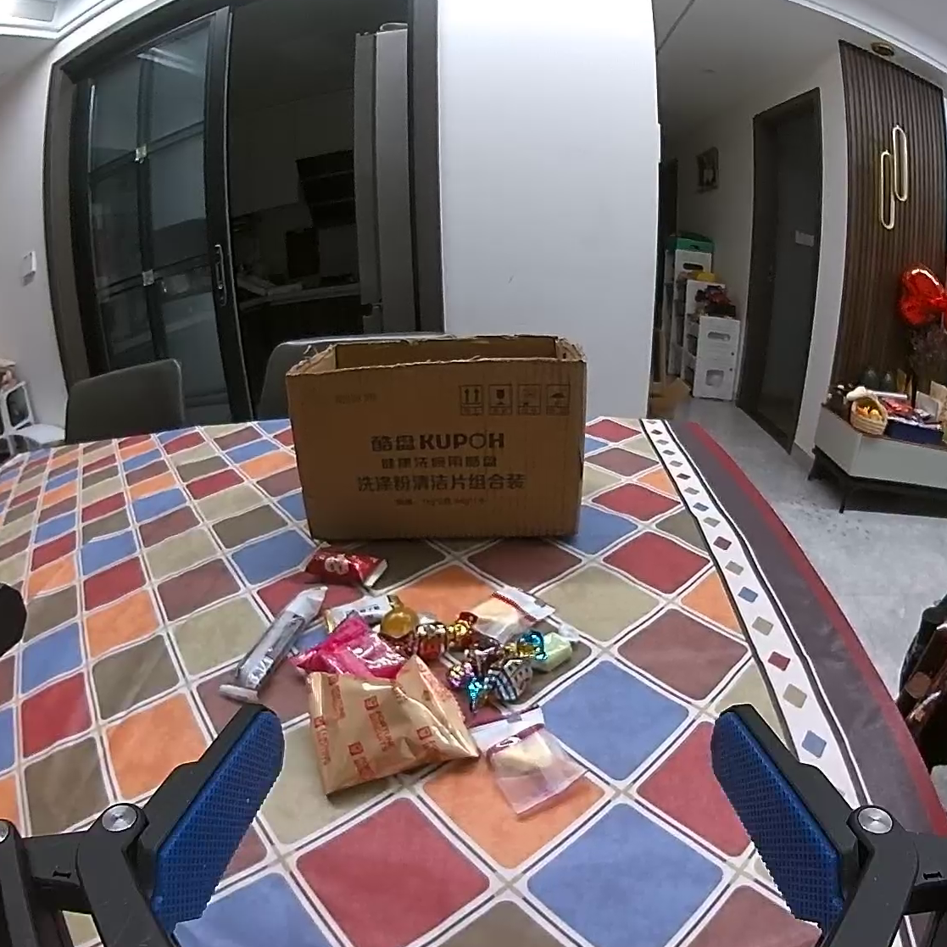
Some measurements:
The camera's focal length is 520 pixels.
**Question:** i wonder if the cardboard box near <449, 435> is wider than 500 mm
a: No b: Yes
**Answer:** a

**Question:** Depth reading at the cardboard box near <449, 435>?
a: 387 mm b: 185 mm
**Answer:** a

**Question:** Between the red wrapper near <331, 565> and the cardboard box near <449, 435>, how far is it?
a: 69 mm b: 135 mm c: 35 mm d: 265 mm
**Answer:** b

